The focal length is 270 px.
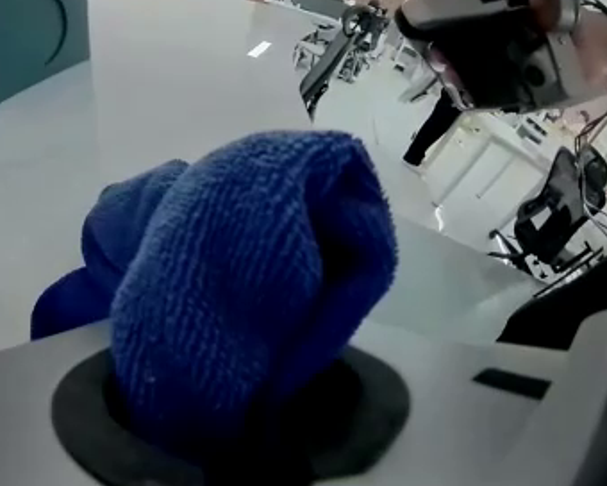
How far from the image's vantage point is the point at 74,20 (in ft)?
0.44

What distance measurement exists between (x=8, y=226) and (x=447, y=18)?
0.30 meters

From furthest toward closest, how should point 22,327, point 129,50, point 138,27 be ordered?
1. point 138,27
2. point 129,50
3. point 22,327

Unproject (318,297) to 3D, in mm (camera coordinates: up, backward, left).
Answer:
(-14, -72, -4)

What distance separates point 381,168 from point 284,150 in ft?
8.04

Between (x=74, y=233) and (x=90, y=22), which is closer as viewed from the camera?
(x=74, y=233)

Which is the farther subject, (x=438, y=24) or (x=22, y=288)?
(x=438, y=24)

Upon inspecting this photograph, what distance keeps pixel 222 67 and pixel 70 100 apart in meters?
0.20

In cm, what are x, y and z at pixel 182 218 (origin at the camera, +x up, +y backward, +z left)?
(0.5, -5.6, 2.6)

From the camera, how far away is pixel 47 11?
0.10 meters

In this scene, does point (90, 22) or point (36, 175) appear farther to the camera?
point (90, 22)

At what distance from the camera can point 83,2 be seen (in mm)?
130

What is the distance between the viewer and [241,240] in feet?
0.19

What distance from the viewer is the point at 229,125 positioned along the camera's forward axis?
8.36 inches

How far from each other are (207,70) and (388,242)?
30.2 cm

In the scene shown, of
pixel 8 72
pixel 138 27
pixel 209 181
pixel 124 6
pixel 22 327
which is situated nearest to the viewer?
pixel 209 181

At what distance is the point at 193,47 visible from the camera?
0.29 m

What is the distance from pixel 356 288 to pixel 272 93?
27.2 centimetres

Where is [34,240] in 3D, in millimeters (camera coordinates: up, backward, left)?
(-8, -96, 134)

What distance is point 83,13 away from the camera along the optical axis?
0.14 meters

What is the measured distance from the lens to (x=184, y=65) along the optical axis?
0.826 ft

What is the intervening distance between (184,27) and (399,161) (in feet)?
8.14

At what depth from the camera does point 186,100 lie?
0.692 ft
